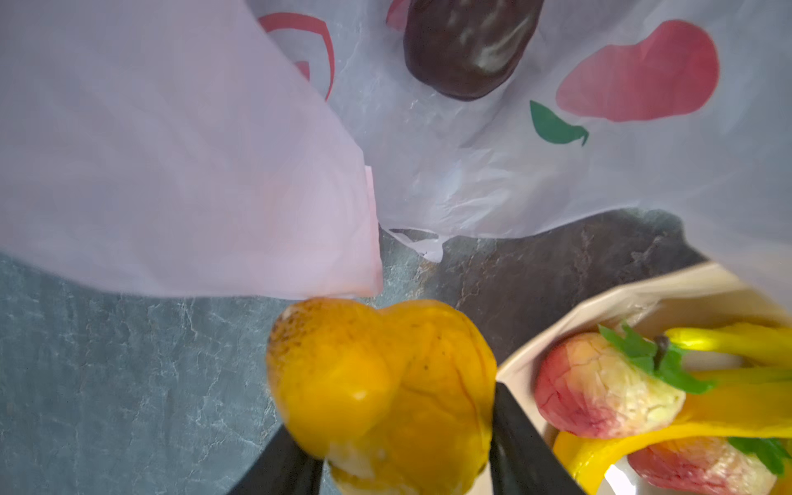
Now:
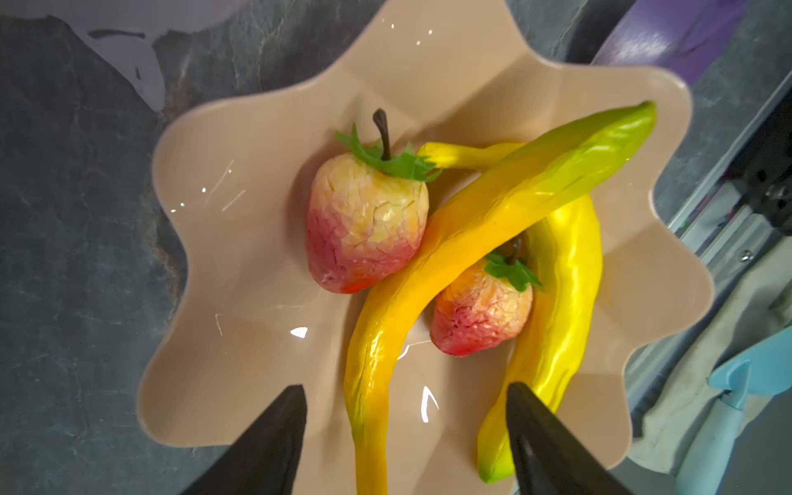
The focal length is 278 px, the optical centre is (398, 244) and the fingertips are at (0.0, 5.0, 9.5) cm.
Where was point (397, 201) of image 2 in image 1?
[666, 402]
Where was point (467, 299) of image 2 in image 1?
[699, 460]
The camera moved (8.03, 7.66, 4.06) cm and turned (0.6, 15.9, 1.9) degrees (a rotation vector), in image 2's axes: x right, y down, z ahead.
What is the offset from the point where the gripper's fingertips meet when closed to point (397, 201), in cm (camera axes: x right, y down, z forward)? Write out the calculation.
Same point in image 1: (666, 402)
Lens distortion: small, but non-square pixels can throw off triangulation
Estimated depth ≈ 10.3 cm
Right of the camera = (x − centre x) × depth ÷ focal length = (397 − 398) × 10.3 ÷ 278 = 0.0 cm
Down from the camera = (y − centre y) × depth ÷ focal length = (201 − 244) × 10.3 ÷ 278 = -1.6 cm
Offset = (right, down, depth) − fingertips = (0.0, -1.6, 10.3) − (0.0, 5.0, 9.5) = (0.0, -6.6, 0.8) cm
Would the fingertips close on that exact spot? no
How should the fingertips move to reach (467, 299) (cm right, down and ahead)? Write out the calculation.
Same point in image 1: (699, 460)
Lens distortion: small, but non-square pixels can throw off triangulation
Estimated depth ≈ 14.0 cm
Right of the camera ≈ 3.5 cm
Down from the camera ≈ 2.6 cm
Offset = (right, down, depth) − fingertips = (3.5, 2.6, 14.0) − (0.0, 5.0, 9.5) = (3.5, -2.4, 4.5) cm
Would the fingertips close on that exact spot? no
